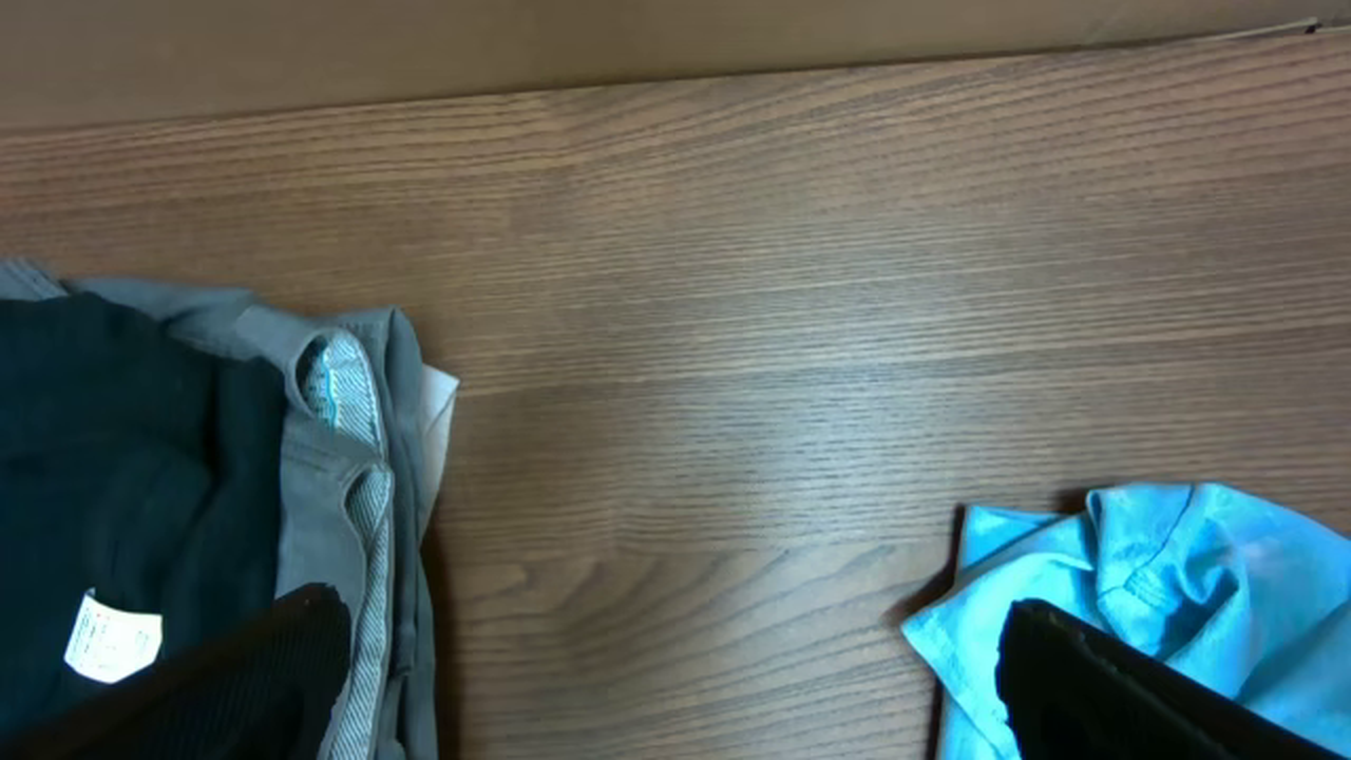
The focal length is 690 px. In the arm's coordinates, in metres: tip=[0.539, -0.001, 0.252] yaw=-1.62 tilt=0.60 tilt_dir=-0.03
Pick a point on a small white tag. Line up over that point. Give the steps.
Small white tag: at (115, 636)
Where the gripper would land: (681, 519)
Offset right in the picture ~ -0.208 m
Offset up in the picture ~ -0.041 m
Picture right, in the arm's axes = (cos(yaw), sin(yaw)) = (cos(-1.62), sin(-1.62)) = (-0.049, -0.999)
Picture up, in the arm's axes = (-sin(yaw), cos(yaw)) = (0.999, -0.049)
Move = offset right * picture right + offset up * picture up = -0.208 * (-0.049, -0.999) + (-0.041) * (0.999, -0.049) = (-0.031, 0.210) m
Goal = tip + move = (0.539, -0.001) + (-0.031, 0.210) = (0.508, 0.209) m
Length of the move = sqrt((-0.031)**2 + 0.210**2) = 0.212 m
Lined up to begin with (within 0.02 m)? 0.212 >= 0.02, so no
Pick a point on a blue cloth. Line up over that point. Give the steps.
Blue cloth: at (1193, 568)
Where the gripper would land: (681, 519)
Offset right in the picture ~ 0.237 m
Offset up in the picture ~ -0.019 m
Picture right, in the arm's axes = (cos(yaw), sin(yaw)) = (cos(-1.62), sin(-1.62)) = (-0.049, -0.999)
Picture up, in the arm's axes = (-sin(yaw), cos(yaw)) = (0.999, -0.049)
Move = offset right * picture right + offset up * picture up = 0.237 * (-0.049, -0.999) + (-0.019) * (0.999, -0.049) = (-0.031, -0.236) m
Goal = tip + move = (0.539, -0.001) + (-0.031, -0.236) = (0.508, -0.237) m
Length of the move = sqrt((-0.031)**2 + (-0.236)**2) = 0.238 m
Lined up to begin with (within 0.02 m)? 0.238 >= 0.02, so no
